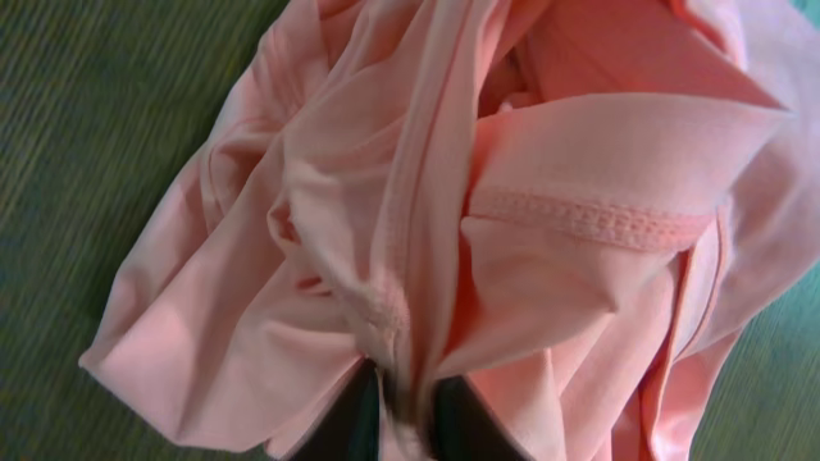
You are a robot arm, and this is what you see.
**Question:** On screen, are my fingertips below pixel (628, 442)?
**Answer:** No.

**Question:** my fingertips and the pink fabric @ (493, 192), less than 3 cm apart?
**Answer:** No.

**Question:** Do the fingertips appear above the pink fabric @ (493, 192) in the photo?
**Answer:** No.

